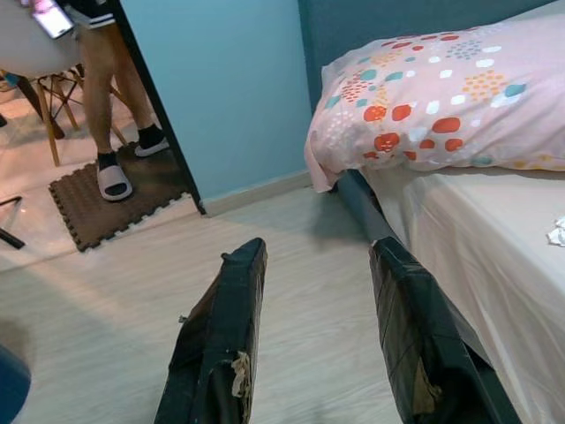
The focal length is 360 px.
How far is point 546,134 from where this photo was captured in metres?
0.49

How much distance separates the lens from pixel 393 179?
715 millimetres

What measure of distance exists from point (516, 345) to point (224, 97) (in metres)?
0.89

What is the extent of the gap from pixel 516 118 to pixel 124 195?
132.4 centimetres

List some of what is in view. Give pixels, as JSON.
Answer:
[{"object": "tissue", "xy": [556, 231]}]

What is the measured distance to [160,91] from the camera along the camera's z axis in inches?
38.60

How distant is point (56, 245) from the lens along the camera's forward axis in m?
1.30

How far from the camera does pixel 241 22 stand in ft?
3.03

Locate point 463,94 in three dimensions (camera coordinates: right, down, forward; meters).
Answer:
(0.261, -0.166, 0.532)

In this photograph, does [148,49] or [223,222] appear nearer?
[148,49]

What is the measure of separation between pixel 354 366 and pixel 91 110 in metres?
1.32

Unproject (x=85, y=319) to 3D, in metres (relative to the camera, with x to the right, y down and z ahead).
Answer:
(-0.585, 0.324, 1.046)

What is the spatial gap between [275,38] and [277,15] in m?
0.06

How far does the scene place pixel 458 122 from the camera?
52.9cm

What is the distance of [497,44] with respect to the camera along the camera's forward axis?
0.56m

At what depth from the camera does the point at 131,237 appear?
1277 mm

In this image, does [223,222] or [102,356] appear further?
[223,222]

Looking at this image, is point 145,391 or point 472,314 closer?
point 472,314
